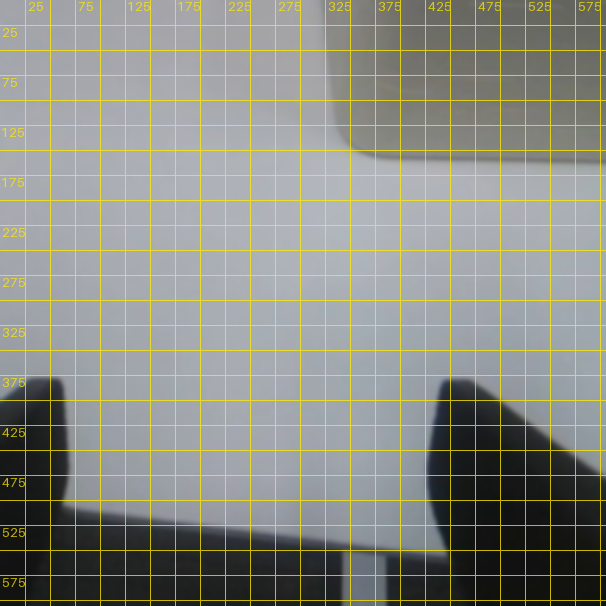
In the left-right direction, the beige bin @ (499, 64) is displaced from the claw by 14 centimetres right.
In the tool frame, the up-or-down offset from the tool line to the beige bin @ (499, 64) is 3 centimetres up.
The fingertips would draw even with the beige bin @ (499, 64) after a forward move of 29 centimetres.
